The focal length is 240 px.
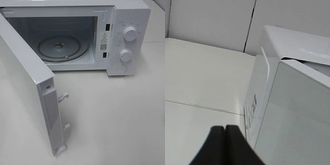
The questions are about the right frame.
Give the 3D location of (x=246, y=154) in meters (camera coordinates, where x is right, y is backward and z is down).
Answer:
(0.000, -0.090, 0.026)

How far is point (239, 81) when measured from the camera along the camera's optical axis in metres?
0.715

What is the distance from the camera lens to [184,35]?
2.952 feet

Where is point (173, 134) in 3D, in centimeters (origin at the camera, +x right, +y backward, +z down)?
(-14.3, -46.4, 10.1)

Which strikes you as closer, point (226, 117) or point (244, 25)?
point (226, 117)

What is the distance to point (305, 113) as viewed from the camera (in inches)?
12.29

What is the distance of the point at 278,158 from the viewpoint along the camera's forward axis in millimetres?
359

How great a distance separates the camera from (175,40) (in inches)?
36.07

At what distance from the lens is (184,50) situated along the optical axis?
2.765 ft

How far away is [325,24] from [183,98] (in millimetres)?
572

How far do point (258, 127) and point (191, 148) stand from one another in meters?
0.140

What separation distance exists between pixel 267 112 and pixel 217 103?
234mm

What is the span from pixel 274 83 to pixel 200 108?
25.0 centimetres

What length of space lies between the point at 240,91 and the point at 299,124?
35.5 centimetres

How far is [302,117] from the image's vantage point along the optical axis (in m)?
0.317

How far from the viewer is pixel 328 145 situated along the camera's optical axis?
28.7 centimetres

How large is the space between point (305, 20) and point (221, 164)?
84.7 cm

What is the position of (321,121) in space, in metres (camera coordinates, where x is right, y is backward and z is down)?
(0.085, -0.293, 0.045)

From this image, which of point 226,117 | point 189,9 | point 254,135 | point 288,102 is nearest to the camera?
point 288,102

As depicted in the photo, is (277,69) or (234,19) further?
(234,19)

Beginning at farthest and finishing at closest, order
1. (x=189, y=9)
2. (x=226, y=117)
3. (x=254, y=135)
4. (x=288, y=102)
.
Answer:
(x=189, y=9) > (x=226, y=117) > (x=254, y=135) > (x=288, y=102)

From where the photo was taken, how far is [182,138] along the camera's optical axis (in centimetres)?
46.2

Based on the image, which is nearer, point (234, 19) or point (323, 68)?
point (323, 68)
